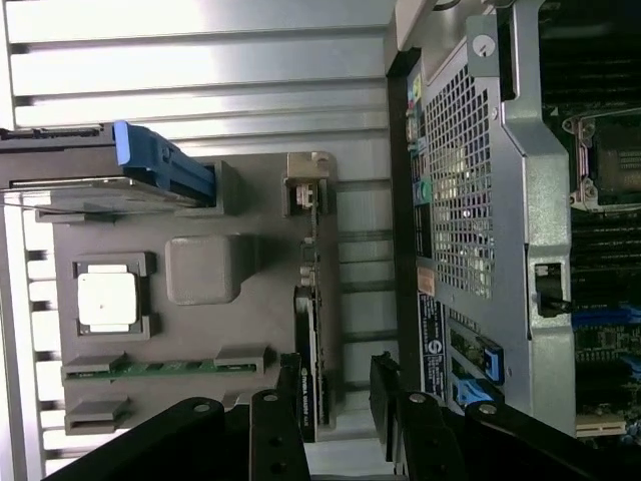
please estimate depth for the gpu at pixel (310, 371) Estimated at 23.2 cm.
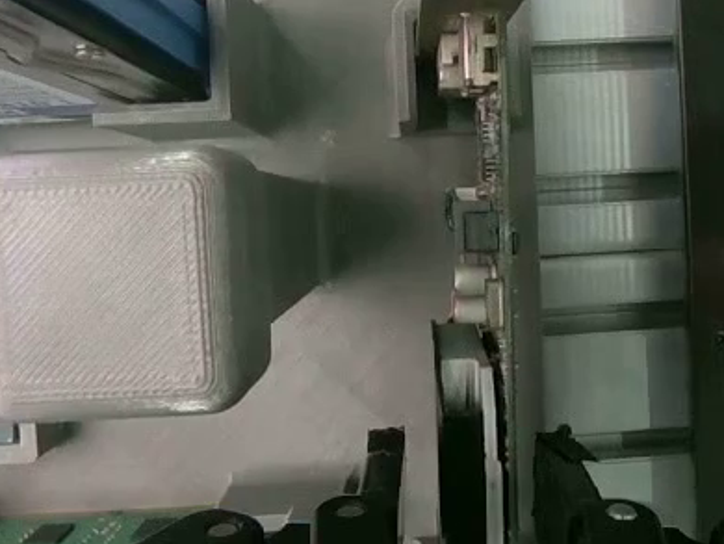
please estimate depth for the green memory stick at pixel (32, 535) Estimated at 21.7 cm.
